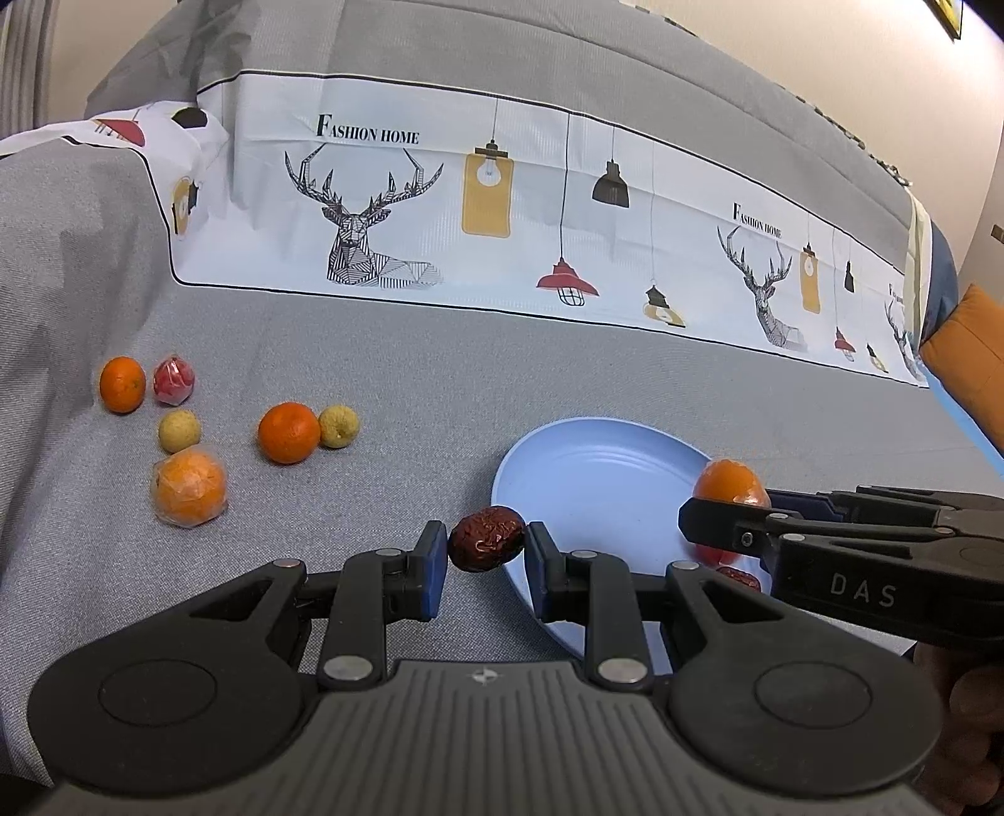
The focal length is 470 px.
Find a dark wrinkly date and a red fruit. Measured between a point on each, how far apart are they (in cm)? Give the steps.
Dark wrinkly date: at (486, 539), depth ≈ 14.3 cm
Red fruit: at (172, 378), depth ≈ 25.5 cm
Gap in the image plane ≈ 21.7 cm
Depth gap = 25.5 − 14.3 = 11.2 cm
Straight-line distance = √(gap in the image plane² + depth gap²) = √(21.7² + 11.2²) = 24.4 cm
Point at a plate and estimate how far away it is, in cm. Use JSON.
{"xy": [608, 486], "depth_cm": 30.1}
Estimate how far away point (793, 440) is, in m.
0.421
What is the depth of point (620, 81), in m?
0.515
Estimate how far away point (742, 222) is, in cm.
62.6
